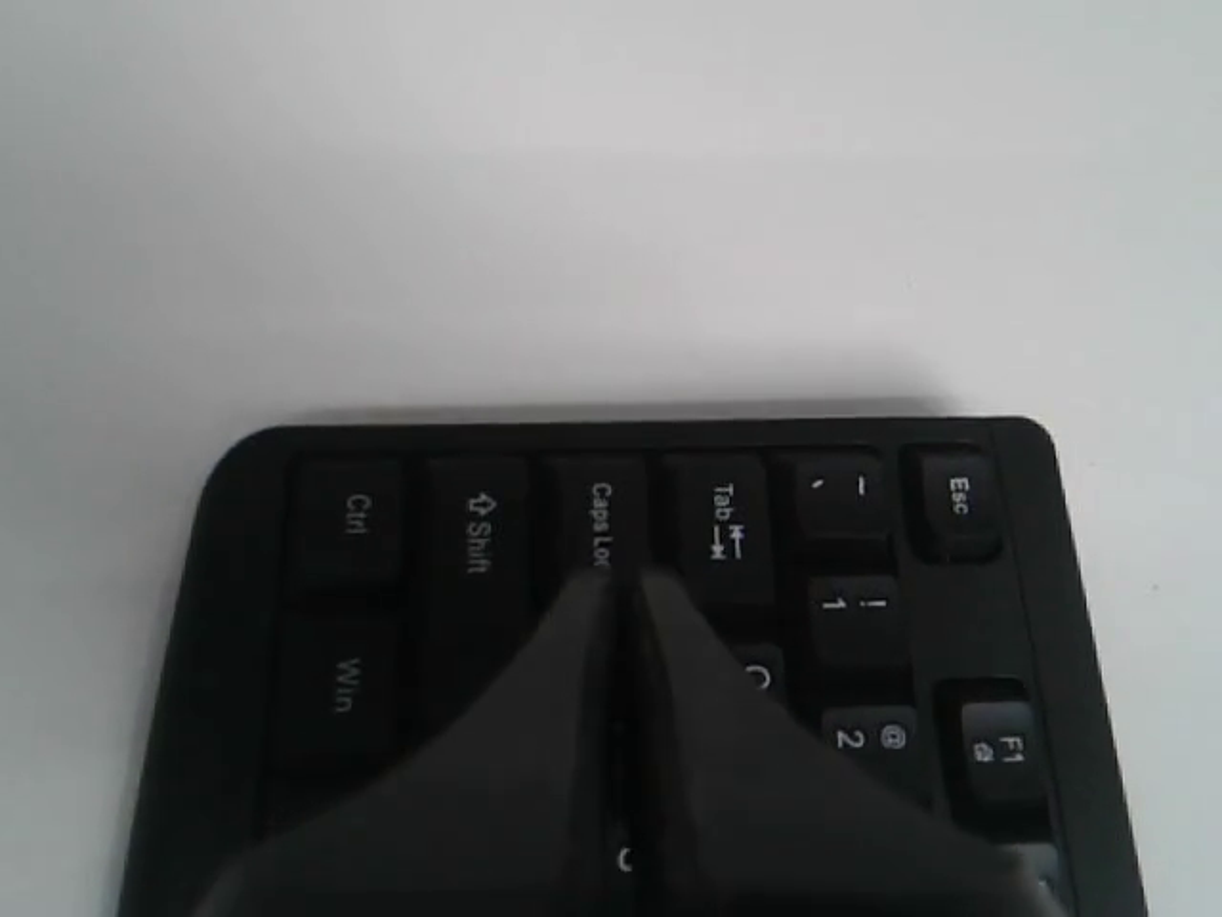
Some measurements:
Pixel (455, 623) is 1.9 cm above the table.
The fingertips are 3.8 cm off the table.
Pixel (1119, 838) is 2.1 cm above the table.
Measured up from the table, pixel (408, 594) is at 1.8 cm.
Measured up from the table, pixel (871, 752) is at 2.2 cm.
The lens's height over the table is 16.2 cm.
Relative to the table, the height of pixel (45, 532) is 0.0 cm.
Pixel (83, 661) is 0.0 cm above the table.
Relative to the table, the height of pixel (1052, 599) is 2.0 cm.
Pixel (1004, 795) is 2.3 cm above the table.
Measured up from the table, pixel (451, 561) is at 1.9 cm.
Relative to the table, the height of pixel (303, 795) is 1.7 cm.
